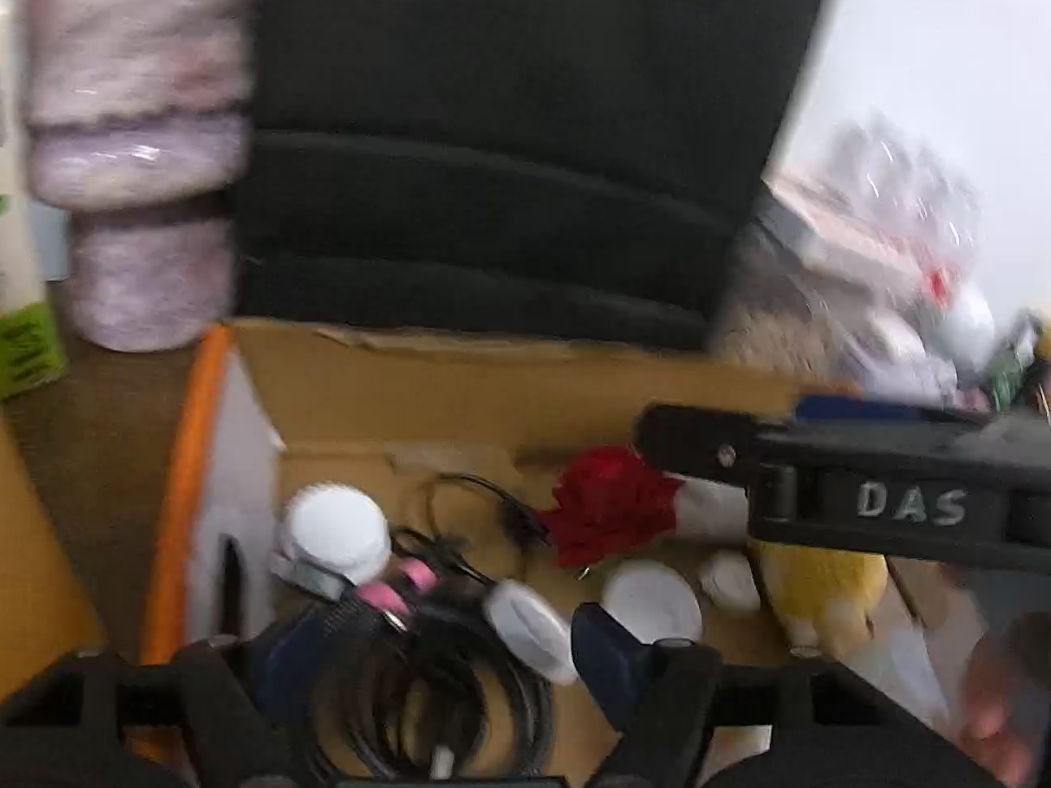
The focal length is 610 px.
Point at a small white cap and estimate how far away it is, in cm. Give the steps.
Location: (536, 634)
Opposite edges: (514, 654), (556, 612)
Size in the image = √((556 - 514)² + (654 - 612)²) = 59 px
Real size ≈ 2.0 cm
Depth = focal length · real size / size in the image = 610 · 2.0 / 59 = 20.7 cm
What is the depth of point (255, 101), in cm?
21.3
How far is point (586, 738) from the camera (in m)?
0.20
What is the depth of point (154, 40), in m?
0.17
